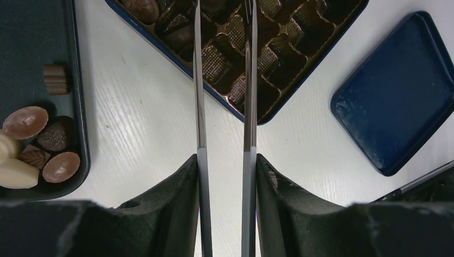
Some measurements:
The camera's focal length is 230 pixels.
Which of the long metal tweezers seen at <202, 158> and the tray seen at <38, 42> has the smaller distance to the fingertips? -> long metal tweezers
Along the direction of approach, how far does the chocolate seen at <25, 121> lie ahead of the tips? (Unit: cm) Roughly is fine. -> 6
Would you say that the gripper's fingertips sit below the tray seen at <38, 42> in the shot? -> yes
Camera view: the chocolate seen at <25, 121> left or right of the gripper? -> left
